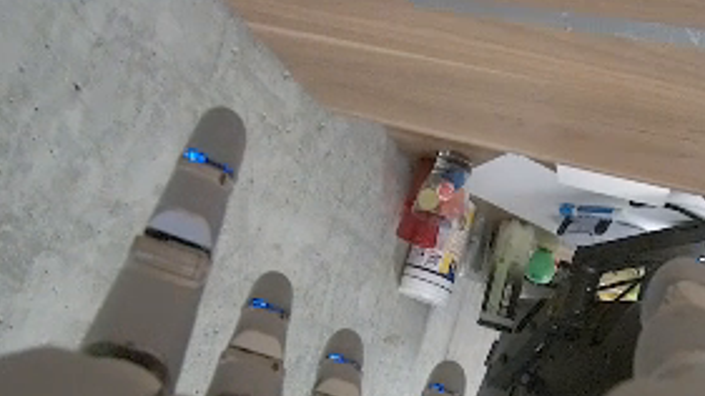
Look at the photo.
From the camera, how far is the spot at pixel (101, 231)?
The z-distance from the camera to the spot at pixel (101, 231) is 534 mm.

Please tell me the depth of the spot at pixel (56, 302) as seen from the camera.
Looking through the camera, the spot at pixel (56, 302) is about 507 mm away.

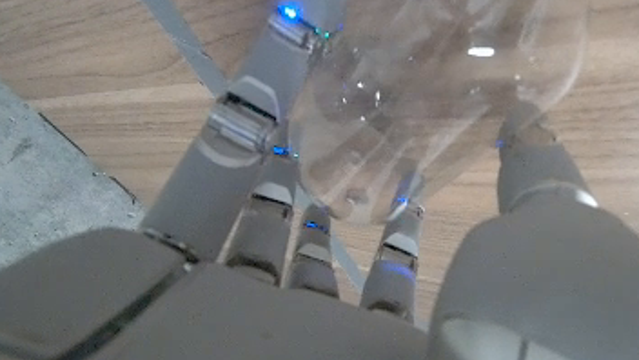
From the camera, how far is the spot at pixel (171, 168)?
The z-distance from the camera to the spot at pixel (171, 168) is 346 mm.

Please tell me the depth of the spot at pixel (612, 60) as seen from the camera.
Looking through the camera, the spot at pixel (612, 60) is about 121 mm away.

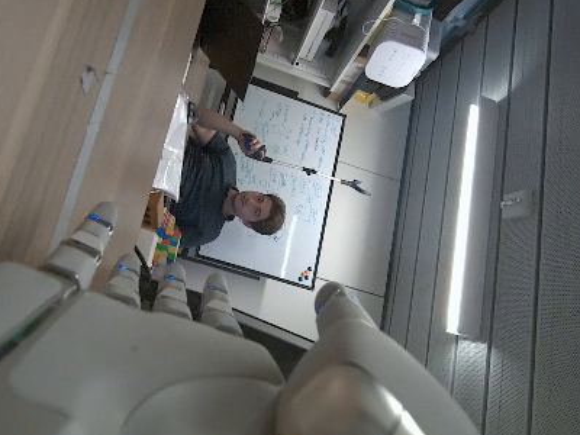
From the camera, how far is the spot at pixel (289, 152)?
The z-distance from the camera to the spot at pixel (289, 152) is 2217 mm.

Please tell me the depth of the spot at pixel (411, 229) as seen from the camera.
Looking through the camera, the spot at pixel (411, 229) is about 2460 mm away.

